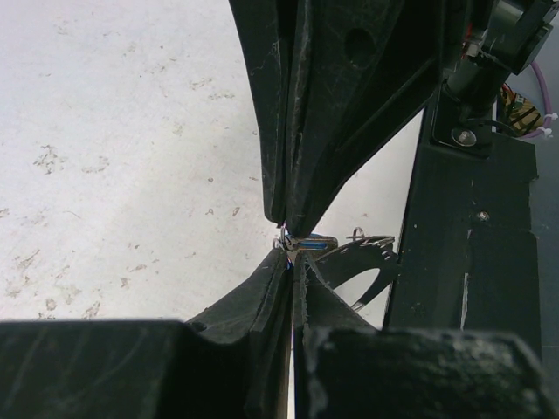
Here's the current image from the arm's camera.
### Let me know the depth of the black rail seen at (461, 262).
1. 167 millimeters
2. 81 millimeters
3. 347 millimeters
3

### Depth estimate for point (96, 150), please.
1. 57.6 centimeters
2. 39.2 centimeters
2

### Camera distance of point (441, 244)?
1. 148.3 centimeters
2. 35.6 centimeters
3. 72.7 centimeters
2

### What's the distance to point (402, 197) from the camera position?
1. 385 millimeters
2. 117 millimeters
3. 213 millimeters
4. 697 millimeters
1

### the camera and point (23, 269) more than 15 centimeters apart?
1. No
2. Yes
2

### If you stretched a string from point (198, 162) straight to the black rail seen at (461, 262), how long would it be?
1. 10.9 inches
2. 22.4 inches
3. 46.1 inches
1

